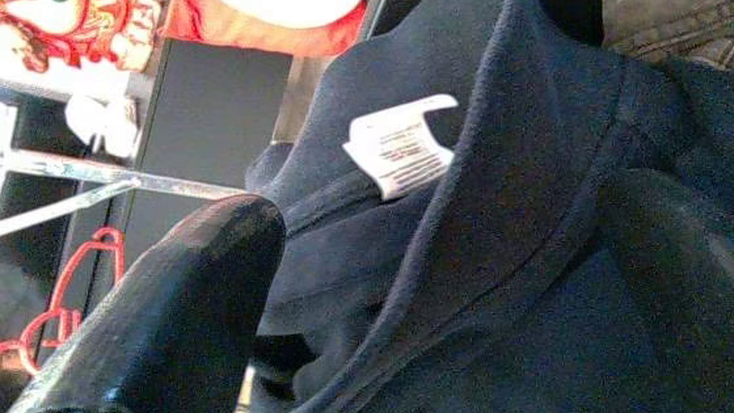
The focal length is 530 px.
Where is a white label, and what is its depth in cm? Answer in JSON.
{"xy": [391, 144], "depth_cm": 16.1}
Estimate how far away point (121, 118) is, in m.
1.168
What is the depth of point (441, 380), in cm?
13.2
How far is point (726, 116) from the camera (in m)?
0.138
